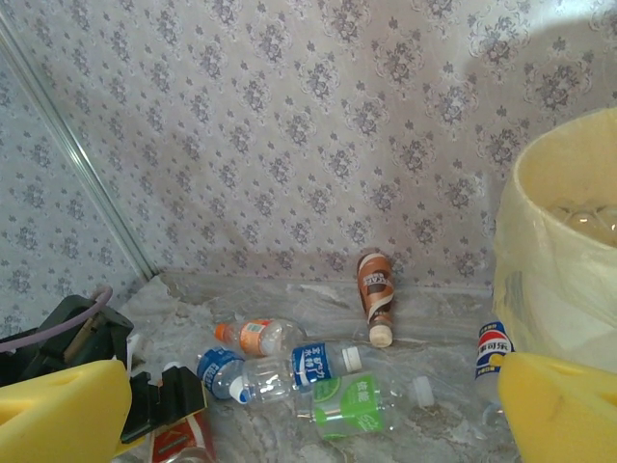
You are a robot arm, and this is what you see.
the bin distance to camera - 226 mm
the brown bottle aperture needed - 48 mm
the brown bottle range from camera - 587 mm
